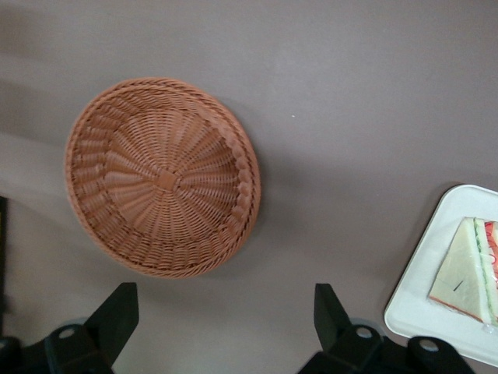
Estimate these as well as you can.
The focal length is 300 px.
Do I correct left or right to get aligned with the basket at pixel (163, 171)?
left
how much further does the gripper need to advance to be level with the basket
roughly 31.6 cm
Find the gripper-frame vertical offset from the pointing axis to the basket.
3.1 cm up
